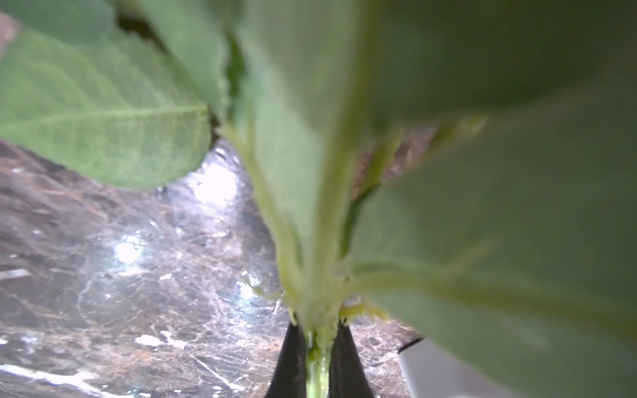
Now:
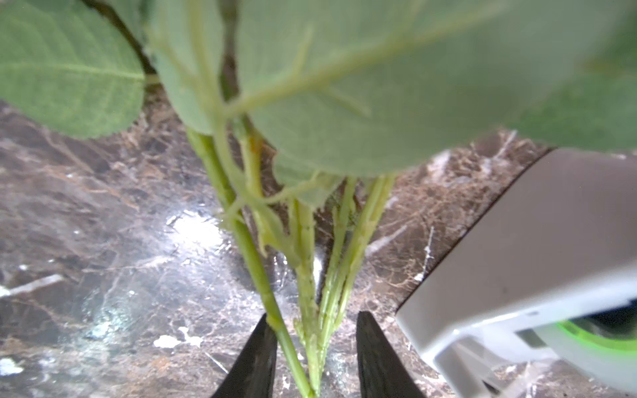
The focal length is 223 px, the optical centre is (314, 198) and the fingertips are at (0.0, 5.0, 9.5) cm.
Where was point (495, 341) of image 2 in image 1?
out of view
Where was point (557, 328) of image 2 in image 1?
out of view
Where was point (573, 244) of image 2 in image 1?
out of view
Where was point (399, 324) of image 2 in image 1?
[399, 362]
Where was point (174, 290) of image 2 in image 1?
[153, 299]
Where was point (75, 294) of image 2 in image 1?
[46, 289]
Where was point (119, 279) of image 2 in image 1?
[92, 282]
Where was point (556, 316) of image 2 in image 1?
out of view
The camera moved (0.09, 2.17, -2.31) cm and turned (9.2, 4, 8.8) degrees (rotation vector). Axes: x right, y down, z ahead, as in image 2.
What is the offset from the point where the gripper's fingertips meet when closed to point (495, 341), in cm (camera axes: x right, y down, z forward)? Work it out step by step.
Same point in image 1: out of view, so can't triangulate
Depth by eye ≈ 9.9 cm
Right of the camera ≈ 8.1 cm
Down from the camera ≈ 6.0 cm
Offset = (right, down, depth) − fingertips = (8.1, 6.0, 9.9) − (0.0, 5.0, 9.5) = (8.1, 1.0, 0.4) cm
Between the fingers? no
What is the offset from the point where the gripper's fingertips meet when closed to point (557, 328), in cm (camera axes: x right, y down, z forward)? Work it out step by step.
Same point in image 1: out of view, so can't triangulate
Depth by eye ≈ 8.6 cm
Right of the camera ≈ 9.4 cm
Down from the camera ≈ 4.7 cm
Offset = (right, down, depth) − fingertips = (9.4, 4.7, 8.6) − (0.0, 5.0, 9.5) = (9.4, -0.3, -0.9) cm
Between the fingers? no
